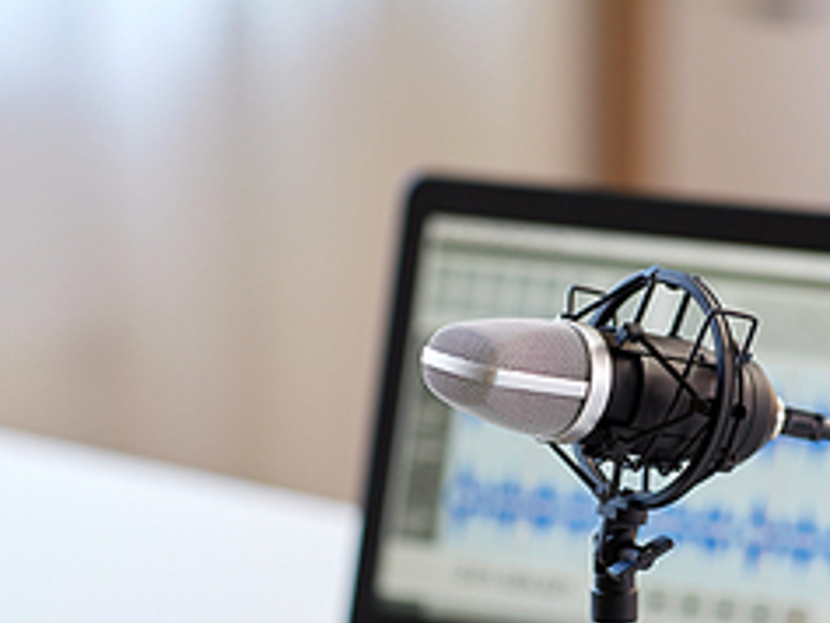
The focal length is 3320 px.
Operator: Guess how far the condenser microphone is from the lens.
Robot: 3.9 feet.
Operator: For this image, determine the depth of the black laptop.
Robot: 5.1 feet.
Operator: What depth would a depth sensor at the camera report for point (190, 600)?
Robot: 5.9 feet.
